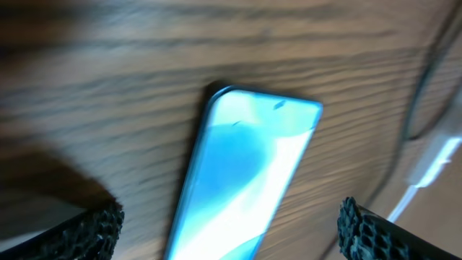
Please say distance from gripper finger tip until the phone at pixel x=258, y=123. roughly 1.7 in
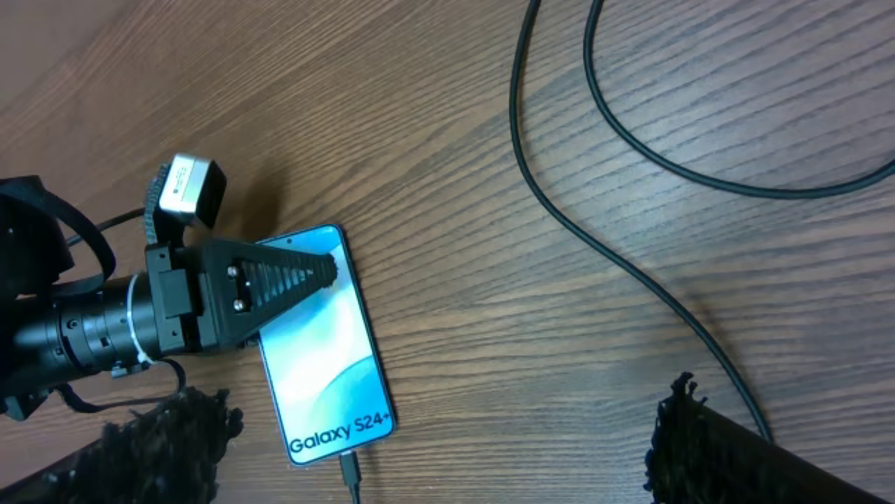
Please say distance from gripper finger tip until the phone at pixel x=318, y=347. roughly 9.9 in
